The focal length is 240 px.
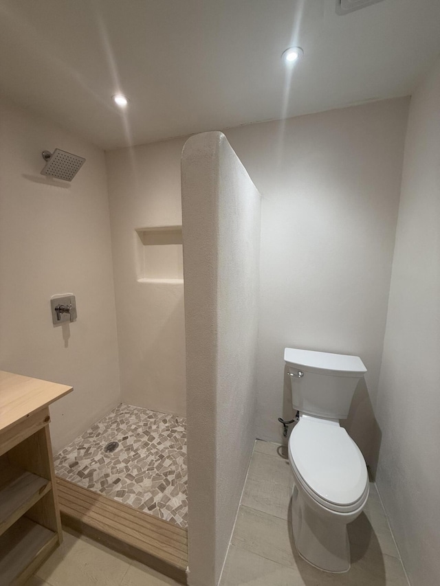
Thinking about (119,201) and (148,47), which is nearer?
(148,47)

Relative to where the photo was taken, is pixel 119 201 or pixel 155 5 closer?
pixel 155 5

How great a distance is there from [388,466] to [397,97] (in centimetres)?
206

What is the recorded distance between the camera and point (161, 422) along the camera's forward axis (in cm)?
203

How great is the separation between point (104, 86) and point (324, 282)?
1.63m

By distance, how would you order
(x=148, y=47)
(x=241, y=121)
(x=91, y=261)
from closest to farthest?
(x=148, y=47) < (x=241, y=121) < (x=91, y=261)

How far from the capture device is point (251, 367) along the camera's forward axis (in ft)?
5.12

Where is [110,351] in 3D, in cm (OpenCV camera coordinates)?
(-97, 52, 209)

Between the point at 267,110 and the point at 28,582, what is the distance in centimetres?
266

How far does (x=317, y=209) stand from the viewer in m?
1.51

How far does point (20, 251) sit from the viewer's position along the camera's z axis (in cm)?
137

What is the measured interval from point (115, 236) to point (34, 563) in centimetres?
195

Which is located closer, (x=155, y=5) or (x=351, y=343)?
(x=155, y=5)

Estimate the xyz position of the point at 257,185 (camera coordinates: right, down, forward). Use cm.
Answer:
(25, -73, 161)

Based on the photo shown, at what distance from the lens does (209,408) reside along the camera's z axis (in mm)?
840

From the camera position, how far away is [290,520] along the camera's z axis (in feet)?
4.27

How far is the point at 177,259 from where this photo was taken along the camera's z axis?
196cm

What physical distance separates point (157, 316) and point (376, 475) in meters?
1.88

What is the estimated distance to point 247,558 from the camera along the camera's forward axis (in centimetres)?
114

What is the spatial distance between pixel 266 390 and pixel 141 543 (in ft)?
3.55

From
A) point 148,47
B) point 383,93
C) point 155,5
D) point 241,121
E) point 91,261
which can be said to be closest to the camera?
point 155,5

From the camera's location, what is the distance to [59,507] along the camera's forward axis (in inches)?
49.1

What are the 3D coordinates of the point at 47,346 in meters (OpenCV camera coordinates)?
(-1.13, 0.35, 1.56)
